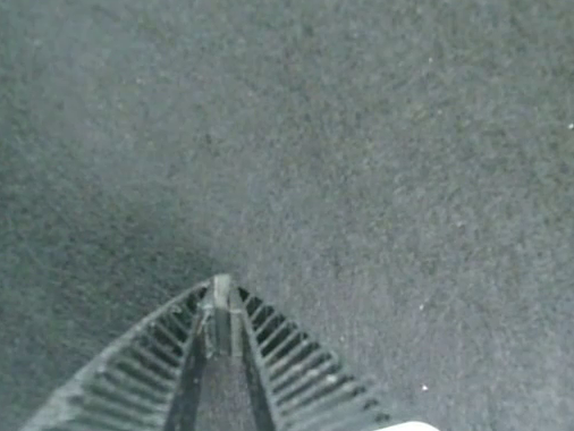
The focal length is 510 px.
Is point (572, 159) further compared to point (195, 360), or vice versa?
point (572, 159)

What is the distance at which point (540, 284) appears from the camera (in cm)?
16.4

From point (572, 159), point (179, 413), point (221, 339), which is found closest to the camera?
point (179, 413)

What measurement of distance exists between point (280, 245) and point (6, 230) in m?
0.080

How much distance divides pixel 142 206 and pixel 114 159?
0.63 inches

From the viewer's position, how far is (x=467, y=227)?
6.47 inches

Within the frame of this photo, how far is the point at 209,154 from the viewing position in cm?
15.2

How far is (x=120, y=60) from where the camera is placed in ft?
0.491

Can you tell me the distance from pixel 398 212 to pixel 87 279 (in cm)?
9.6

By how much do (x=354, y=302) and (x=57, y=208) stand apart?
0.307 ft

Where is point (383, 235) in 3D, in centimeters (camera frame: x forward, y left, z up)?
(16.2, -3.0, -0.6)

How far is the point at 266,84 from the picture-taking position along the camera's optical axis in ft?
0.501

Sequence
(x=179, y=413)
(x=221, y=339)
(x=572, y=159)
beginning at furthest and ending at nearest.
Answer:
1. (x=572, y=159)
2. (x=221, y=339)
3. (x=179, y=413)

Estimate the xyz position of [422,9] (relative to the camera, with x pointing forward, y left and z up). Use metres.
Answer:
(0.157, -0.041, 0.062)

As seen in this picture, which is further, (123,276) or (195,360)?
(123,276)

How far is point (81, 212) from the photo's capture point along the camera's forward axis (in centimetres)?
14.9

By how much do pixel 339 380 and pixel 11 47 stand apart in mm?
132

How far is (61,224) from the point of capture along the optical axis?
0.149 meters

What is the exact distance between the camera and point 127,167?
15.0 centimetres

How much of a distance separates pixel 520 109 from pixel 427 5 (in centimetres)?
4.3

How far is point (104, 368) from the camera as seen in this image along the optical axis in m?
0.094

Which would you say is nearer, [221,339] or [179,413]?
[179,413]

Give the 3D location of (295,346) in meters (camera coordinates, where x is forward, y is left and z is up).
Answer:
(0.104, -0.002, -0.026)
